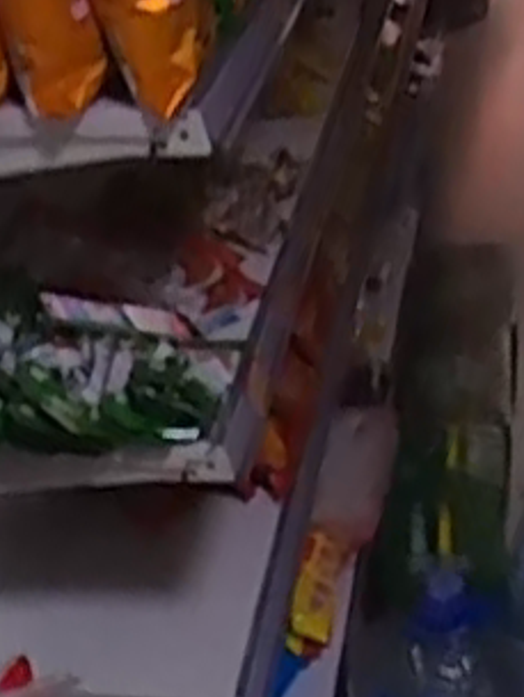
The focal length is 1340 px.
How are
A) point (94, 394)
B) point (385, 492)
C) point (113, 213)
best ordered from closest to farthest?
1. point (94, 394)
2. point (113, 213)
3. point (385, 492)

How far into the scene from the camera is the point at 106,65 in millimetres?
1081

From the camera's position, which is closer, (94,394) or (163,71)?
(163,71)

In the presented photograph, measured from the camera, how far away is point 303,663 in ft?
6.127

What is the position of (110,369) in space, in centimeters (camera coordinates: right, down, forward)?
(-14.1, 2.0, 124.8)

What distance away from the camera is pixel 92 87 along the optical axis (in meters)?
1.097

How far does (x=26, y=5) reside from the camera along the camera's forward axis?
41.93 inches

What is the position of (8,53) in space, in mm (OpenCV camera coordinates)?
(-197, -227, 1059)

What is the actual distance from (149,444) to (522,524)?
1010mm

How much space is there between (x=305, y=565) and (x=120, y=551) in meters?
0.385

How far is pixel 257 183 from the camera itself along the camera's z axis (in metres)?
1.717

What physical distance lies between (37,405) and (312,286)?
866 mm

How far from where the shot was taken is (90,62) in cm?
108.4

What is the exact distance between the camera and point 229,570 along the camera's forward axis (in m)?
1.655

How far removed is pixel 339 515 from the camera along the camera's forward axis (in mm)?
2090

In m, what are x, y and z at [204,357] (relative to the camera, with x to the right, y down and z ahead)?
(-0.056, 0.010, 1.307)

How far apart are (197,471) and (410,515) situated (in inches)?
42.20

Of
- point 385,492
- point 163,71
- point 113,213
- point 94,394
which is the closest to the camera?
point 163,71

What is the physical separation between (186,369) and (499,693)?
0.847 meters

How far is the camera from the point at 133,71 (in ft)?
3.480

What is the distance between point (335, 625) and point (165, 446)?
0.824 metres

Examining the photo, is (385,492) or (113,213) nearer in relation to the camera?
(113,213)
